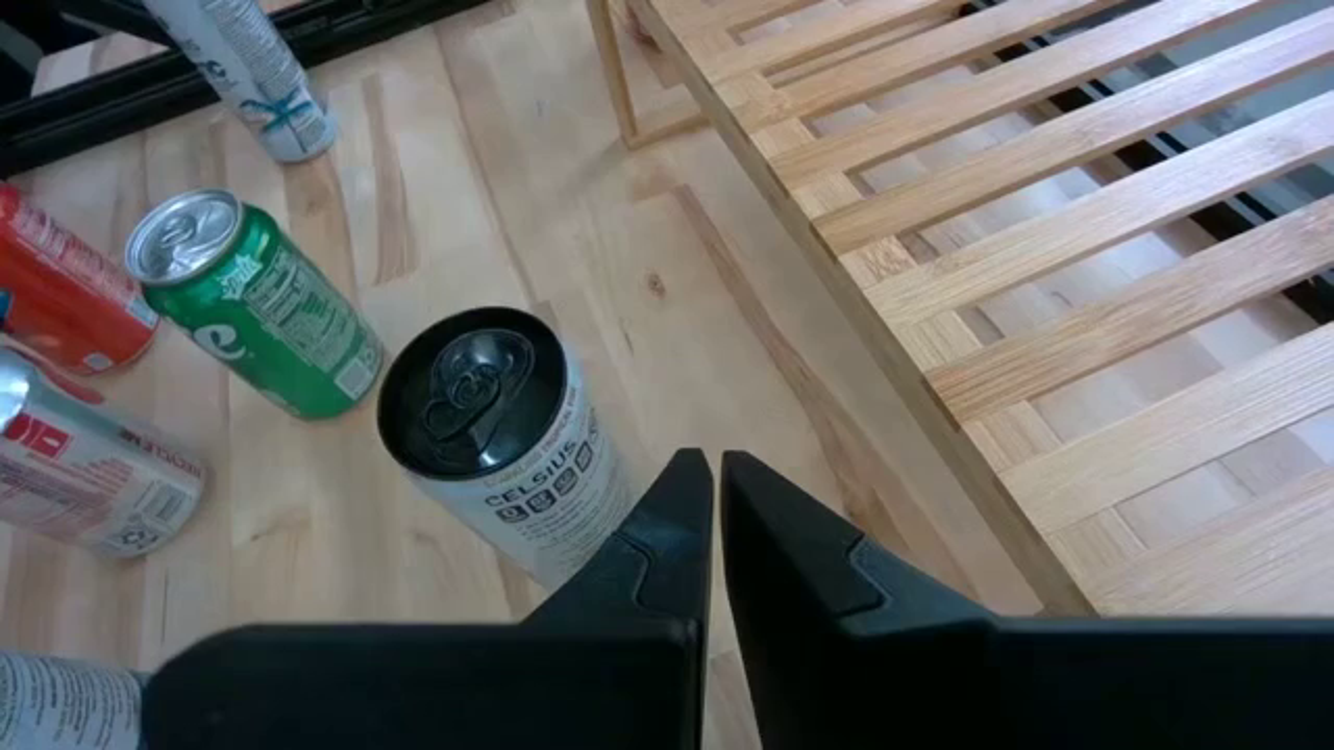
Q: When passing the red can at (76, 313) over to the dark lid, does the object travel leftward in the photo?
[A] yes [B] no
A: B
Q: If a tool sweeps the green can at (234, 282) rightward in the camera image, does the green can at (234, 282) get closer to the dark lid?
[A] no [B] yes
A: B
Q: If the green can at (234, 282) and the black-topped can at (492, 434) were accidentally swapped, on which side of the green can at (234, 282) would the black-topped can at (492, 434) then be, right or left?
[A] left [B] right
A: A
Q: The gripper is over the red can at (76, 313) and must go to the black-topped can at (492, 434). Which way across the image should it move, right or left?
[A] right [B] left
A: A
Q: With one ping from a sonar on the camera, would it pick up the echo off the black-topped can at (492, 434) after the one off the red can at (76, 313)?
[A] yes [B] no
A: B
